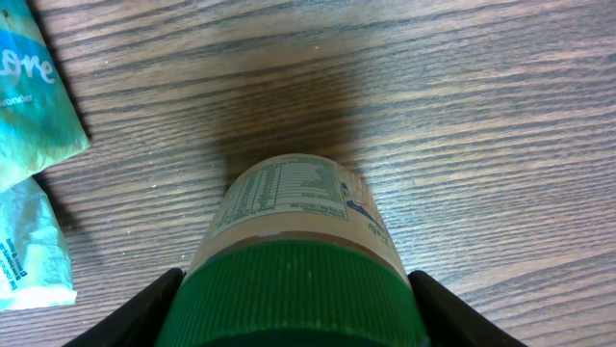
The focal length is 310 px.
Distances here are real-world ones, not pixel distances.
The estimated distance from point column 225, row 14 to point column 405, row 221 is 4.4 inches.
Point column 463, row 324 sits 2.4 inches from the camera.
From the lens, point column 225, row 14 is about 4.3 inches away.
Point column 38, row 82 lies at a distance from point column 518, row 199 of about 7.5 inches.
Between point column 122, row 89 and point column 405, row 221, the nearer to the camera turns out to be point column 122, row 89.
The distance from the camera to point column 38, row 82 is 4.0 inches.
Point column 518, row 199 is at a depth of 5.4 inches.
